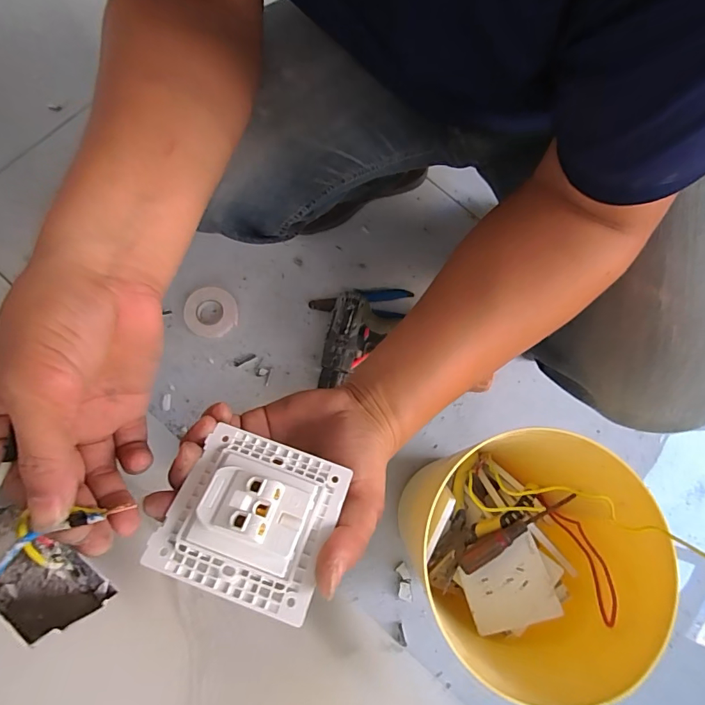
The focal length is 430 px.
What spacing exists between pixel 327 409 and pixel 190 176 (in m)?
0.174

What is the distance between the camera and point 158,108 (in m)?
0.260

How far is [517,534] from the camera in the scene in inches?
18.32

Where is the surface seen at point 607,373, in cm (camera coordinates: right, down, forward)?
(19.6, 1.6, 33.0)

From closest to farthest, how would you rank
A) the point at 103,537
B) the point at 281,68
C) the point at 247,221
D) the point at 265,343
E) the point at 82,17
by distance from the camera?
the point at 103,537
the point at 281,68
the point at 247,221
the point at 265,343
the point at 82,17

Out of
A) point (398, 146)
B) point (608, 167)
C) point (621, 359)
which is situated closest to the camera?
point (608, 167)

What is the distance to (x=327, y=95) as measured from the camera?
15.41 inches

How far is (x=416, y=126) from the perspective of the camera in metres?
0.463

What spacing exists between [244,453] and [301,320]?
467mm

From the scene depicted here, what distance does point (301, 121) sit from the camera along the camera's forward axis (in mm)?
379

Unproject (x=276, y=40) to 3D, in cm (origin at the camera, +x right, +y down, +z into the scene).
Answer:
(-6.3, -25.6, 35.3)

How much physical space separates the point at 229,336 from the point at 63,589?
48.4cm

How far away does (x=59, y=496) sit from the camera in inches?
7.47

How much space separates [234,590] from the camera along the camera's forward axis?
216mm

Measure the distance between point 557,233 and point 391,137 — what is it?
0.240m

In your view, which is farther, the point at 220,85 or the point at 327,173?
the point at 327,173

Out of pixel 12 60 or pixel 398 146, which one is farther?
pixel 12 60

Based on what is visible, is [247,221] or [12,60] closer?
[247,221]

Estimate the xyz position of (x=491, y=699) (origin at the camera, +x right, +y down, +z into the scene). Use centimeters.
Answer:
(19.3, 48.2, 59.8)

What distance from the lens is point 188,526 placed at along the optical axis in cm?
22.4

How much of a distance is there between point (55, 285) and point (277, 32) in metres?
0.287

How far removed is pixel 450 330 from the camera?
296 millimetres

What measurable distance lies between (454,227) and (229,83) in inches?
21.61
